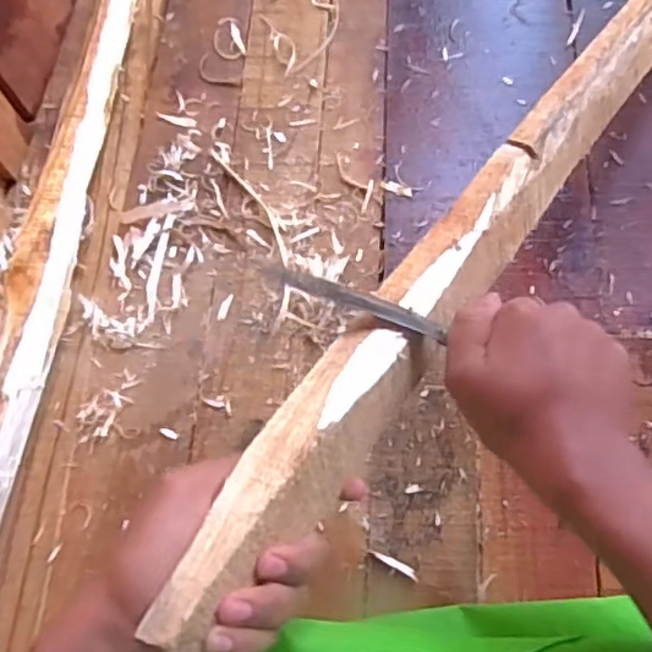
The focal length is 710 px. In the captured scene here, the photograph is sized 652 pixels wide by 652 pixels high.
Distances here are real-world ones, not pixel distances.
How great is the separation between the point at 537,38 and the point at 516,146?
300 mm

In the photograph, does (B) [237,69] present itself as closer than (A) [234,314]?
No

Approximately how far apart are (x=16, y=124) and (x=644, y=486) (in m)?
0.651

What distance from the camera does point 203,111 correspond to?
2.393 ft

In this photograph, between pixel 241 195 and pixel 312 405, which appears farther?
pixel 241 195

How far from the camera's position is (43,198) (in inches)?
26.09

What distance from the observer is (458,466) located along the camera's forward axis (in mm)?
560

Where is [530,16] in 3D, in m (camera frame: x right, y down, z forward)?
(0.217, -0.327, 0.729)

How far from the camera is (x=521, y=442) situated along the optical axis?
358mm

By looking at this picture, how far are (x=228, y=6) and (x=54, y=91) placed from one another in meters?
0.203

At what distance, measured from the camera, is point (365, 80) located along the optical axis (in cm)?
72.5

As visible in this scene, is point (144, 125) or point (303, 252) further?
point (144, 125)

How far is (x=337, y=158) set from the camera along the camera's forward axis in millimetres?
690

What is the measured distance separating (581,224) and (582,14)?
252 mm

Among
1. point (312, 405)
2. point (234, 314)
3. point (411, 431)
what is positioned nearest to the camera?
point (312, 405)

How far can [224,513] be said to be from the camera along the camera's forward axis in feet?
1.067

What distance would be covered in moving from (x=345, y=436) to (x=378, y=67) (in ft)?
1.602

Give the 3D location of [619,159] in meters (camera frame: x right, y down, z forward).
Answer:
(0.280, -0.158, 0.645)

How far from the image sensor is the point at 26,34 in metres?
0.730

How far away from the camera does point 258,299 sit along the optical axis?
63.6 centimetres

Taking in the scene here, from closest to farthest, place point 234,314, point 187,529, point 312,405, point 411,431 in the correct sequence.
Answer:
point 187,529 < point 312,405 < point 411,431 < point 234,314

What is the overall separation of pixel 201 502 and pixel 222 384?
289 millimetres

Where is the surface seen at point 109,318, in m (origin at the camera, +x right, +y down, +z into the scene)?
(-0.184, -0.006, 0.642)
